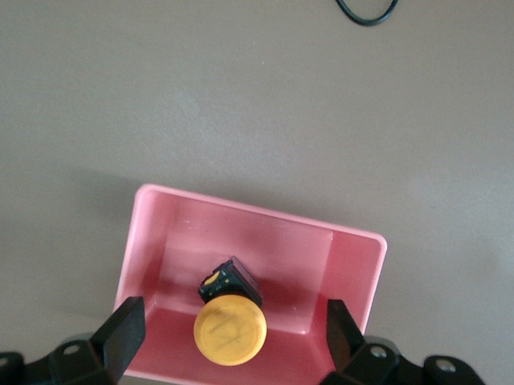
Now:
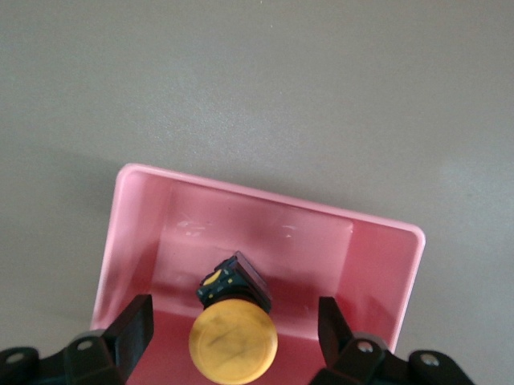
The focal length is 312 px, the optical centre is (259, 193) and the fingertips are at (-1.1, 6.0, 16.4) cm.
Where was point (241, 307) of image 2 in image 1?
[236, 301]
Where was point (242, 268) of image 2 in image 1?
[237, 270]
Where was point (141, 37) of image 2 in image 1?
[150, 71]
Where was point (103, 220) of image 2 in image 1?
[115, 229]
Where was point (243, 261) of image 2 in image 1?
[238, 265]
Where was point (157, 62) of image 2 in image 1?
[163, 93]
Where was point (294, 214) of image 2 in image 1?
[282, 225]
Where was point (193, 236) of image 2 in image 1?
[194, 242]
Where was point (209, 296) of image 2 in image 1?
[209, 294]
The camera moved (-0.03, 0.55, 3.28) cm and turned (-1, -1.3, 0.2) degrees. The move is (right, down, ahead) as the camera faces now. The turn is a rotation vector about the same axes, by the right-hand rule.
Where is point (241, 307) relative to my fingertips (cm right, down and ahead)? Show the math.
Same point in image 1: (236, 301)
Lens distortion: small
Without the rotation = (236, 301) rotated by (1, 1.3, -0.2) degrees = (244, 295)
Parallax in y = 295 - 307 = -12 px
Pixels from centre = 295 - 193 = 102 px
Depth = (focal length * move down - pixels from centre * move ahead) / parallax = (312 * 0.55 - 102 * 3.28) / (-12) = (171.6 - 334.56) / (-12) = -162.96 / (-12) = 13.6 cm
Right of the camera = (x - centre x) * depth / focal length = (241 - 259) * 13.6 / 312 = -0.8 cm
Down from the camera = (y - centre y) * depth / focal length = (307 - 193) * 13.6 / 312 = 5.0 cm
From the fingertips = (right, down, depth) - fingertips = (-0.8, 5.0, 13.6) - (-1.1, 6.0, 16.4) = (0.3, -1.0, -2.8) cm
Would the fingertips close on that exact spot? maybe
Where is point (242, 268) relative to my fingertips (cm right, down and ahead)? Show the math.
Same point in image 1: (237, 270)
Lens distortion: small
Without the rotation = (237, 270) rotated by (1, 1.3, -0.2) degrees = (244, 264)
Parallax in y = 264 - 268 = -4 px, too small to triangulate
Depth: about 18.5 cm
Right of the camera = (x - centre x) * depth / focal length = (242 - 259) * 18.5 / 312 = -1.0 cm
Down from the camera = (y - centre y) * depth / focal length = (268 - 193) * 18.5 / 312 = 4.4 cm
From the fingertips = (right, down, depth) - fingertips = (-1.0, 4.4, 18.5) - (-1.1, 6.0, 16.4) = (0.1, -1.6, 2.1) cm
Would the fingertips close on that exact spot? no
